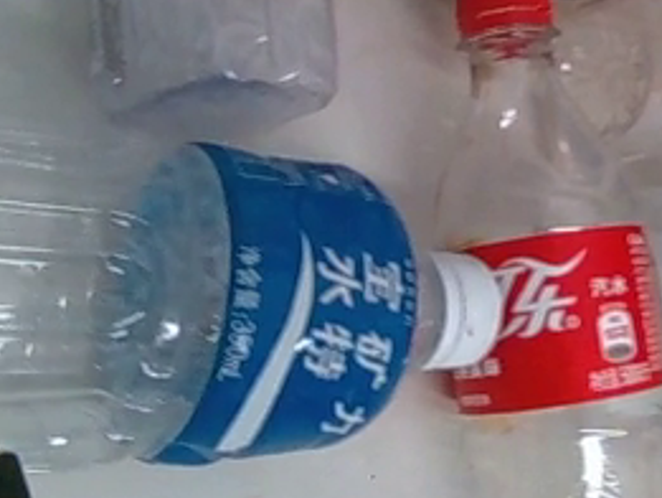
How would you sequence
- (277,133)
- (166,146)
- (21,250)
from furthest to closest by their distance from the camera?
(277,133) > (166,146) > (21,250)

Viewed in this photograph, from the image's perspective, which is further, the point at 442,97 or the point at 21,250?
the point at 442,97

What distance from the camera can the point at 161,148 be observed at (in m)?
0.261

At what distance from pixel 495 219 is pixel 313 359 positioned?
0.294 ft

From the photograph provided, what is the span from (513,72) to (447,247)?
0.058 metres

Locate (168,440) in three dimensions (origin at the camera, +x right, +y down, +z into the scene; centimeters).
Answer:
(-3.0, 3.5, 20.2)

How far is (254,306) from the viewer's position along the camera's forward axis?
19.9 centimetres

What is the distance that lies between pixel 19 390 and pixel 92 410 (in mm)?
17

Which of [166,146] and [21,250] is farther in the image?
[166,146]

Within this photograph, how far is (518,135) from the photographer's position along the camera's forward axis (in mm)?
287

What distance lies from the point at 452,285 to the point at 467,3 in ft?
0.304

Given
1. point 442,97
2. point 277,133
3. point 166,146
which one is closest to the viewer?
point 166,146

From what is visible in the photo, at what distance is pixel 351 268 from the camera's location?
21.2 cm

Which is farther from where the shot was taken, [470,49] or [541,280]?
[470,49]

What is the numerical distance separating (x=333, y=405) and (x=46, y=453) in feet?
0.218

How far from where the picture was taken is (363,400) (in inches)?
8.49

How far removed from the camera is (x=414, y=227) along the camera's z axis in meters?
0.307

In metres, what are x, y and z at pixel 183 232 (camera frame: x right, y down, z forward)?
(-0.028, -0.004, 0.204)

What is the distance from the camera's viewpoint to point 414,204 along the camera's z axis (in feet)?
1.011

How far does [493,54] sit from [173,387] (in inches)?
5.93

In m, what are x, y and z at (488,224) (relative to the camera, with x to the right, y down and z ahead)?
(0.044, -0.007, 0.276)

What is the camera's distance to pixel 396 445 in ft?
0.951

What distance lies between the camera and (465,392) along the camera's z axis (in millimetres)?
281
